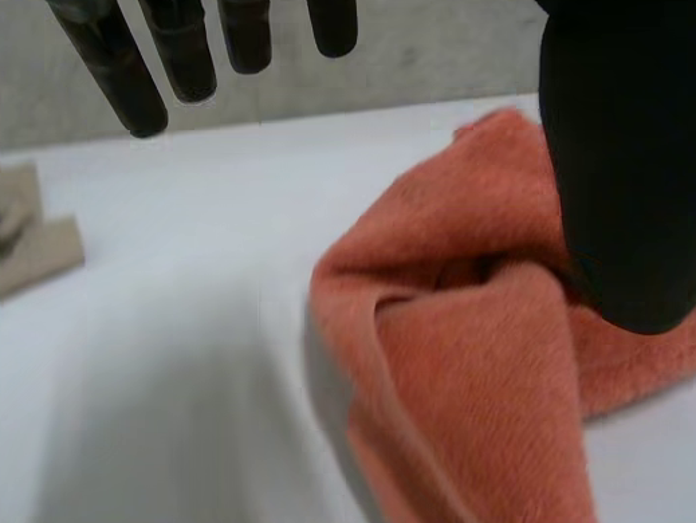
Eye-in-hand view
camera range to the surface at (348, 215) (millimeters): 388
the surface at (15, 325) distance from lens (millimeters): 270
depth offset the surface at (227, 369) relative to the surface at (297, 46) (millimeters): -434
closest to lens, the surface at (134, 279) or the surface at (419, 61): surface at (134, 279)
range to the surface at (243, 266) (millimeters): 322
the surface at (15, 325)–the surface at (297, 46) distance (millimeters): 522
